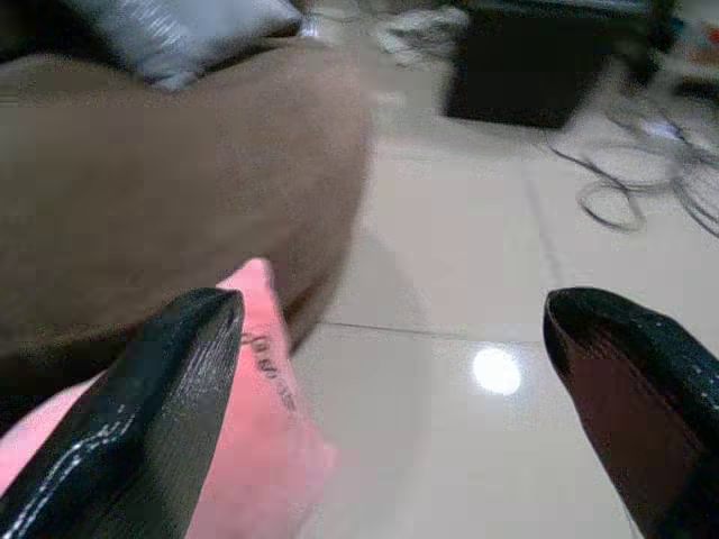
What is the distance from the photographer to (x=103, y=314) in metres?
0.400

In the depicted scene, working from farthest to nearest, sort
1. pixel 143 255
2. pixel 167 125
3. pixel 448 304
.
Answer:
pixel 448 304 > pixel 167 125 > pixel 143 255

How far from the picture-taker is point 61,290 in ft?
1.295

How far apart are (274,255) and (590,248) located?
781 mm

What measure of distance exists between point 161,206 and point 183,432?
413 millimetres

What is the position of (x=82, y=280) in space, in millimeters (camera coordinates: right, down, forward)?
(-238, 12, 400)

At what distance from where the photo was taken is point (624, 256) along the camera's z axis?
985 mm

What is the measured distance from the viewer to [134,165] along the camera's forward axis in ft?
1.507

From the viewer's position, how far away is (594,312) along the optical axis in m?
0.084

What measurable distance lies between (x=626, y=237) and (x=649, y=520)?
111.0cm

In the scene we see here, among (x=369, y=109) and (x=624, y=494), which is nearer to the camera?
(x=624, y=494)

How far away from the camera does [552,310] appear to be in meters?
0.099

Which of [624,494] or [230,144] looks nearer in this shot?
[624,494]

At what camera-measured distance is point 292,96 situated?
594 mm

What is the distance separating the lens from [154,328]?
0.244 ft

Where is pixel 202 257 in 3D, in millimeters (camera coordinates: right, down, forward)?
(-147, -8, 439)

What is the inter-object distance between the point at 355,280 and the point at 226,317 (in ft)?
2.634

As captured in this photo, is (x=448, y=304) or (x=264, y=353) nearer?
(x=264, y=353)

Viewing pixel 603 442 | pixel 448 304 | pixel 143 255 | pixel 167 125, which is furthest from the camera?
pixel 448 304

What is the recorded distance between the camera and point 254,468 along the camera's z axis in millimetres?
431

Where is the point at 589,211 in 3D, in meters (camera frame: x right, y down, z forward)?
(0.552, -0.128, 1.079)

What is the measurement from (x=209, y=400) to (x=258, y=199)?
42.0 cm

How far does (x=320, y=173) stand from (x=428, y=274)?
1.445 ft
